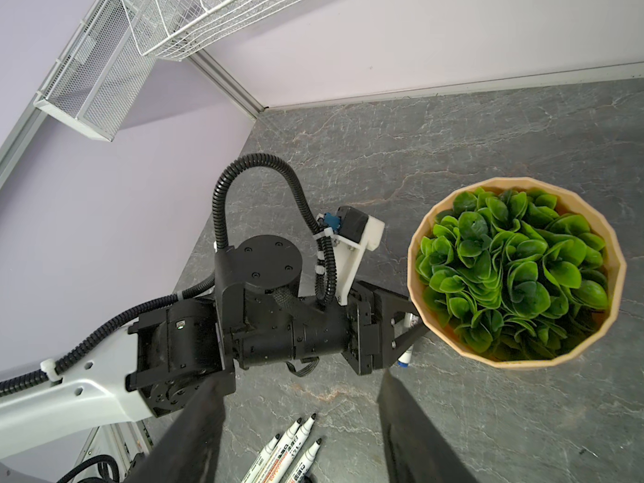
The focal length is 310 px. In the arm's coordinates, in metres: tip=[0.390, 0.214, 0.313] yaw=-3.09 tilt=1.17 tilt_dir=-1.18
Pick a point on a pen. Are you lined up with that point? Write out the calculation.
Pen: pixel (263, 457)
Where the gripper would land if lowered straight down: (497, 422)
Gap right in the picture ≈ -0.290 m
Gap up in the picture ≈ -0.029 m
Picture right, in the arm's axes = (cos(yaw), sin(yaw)) = (cos(-3.09), sin(-3.09)) = (-0.999, -0.052)
Picture up, in the arm's axes = (-sin(yaw), cos(yaw)) = (0.052, -0.999)
Move = gap right × picture right + gap up × picture up = -0.290 × (-0.999, -0.052) + (-0.029) × (0.052, -0.999) = (0.288, 0.044) m
Target = tip + move = (0.390, 0.214) + (0.288, 0.044) = (0.678, 0.258) m
Distance to move = √(0.288² + 0.044²) = 0.291 m
Lined up (within 0.02 m)? 0.291 ≥ 0.02, so no
